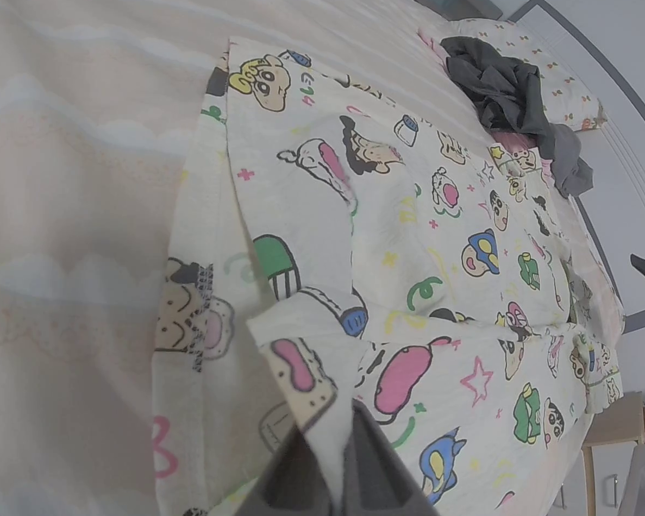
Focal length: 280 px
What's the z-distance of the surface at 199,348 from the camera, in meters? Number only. 0.085
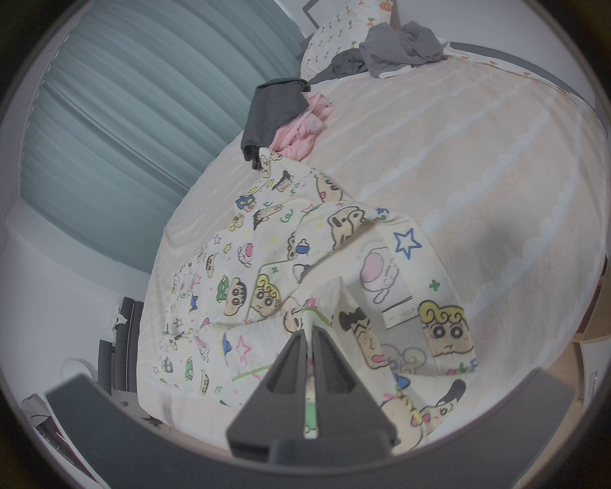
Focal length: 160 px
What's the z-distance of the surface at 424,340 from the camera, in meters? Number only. 0.090
